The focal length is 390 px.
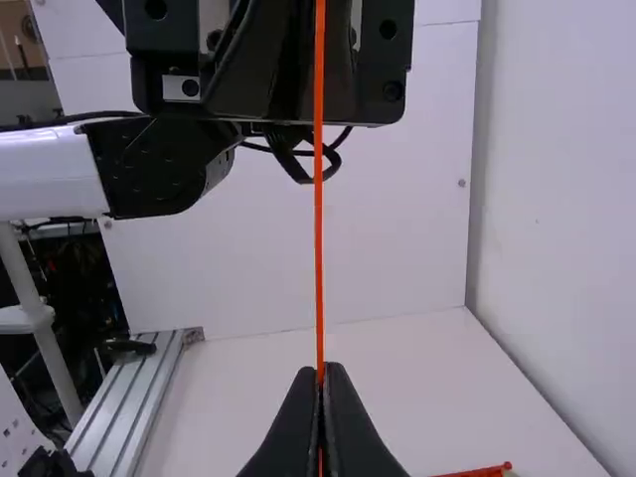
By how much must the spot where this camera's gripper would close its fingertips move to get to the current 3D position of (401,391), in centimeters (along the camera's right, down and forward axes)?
(14.8, 23.1, 60.3)

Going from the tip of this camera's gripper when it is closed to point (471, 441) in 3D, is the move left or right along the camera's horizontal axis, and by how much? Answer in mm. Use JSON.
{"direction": "right", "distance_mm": 231}

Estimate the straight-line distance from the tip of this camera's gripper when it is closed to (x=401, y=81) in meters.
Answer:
0.11

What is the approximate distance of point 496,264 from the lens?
0.81 meters

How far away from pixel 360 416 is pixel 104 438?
2.290ft

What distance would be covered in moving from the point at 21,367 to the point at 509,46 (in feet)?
7.80

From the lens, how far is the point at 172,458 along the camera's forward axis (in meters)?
0.60

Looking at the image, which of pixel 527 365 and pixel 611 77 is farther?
pixel 527 365

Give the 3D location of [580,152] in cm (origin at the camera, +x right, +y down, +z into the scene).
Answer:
(37.2, -12.9, 54.9)

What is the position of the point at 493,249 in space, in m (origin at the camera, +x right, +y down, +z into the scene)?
(0.366, 0.014, 0.816)

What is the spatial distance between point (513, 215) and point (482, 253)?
0.498 ft

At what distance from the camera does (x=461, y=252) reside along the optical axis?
0.88 metres

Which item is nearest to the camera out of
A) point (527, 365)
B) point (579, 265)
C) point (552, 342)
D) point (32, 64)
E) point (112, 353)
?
point (579, 265)

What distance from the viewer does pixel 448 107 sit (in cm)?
75.7

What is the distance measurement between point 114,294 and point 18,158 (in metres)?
1.64

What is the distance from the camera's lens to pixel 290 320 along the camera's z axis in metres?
0.89

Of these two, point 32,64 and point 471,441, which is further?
point 32,64

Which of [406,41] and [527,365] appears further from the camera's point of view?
[527,365]

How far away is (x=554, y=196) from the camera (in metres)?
0.61

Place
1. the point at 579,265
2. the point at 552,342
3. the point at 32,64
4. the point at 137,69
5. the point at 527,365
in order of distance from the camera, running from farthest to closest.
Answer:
the point at 32,64
the point at 527,365
the point at 552,342
the point at 579,265
the point at 137,69

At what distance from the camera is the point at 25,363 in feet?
6.33

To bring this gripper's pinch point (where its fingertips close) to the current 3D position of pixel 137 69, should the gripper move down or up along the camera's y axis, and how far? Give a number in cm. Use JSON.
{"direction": "up", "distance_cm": 9.5}

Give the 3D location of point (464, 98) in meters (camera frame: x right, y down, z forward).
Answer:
(0.283, -0.281, 0.755)

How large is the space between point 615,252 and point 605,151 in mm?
134

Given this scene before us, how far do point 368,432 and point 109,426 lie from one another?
0.72 m

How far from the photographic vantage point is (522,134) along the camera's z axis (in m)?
0.68

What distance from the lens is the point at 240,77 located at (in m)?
0.11
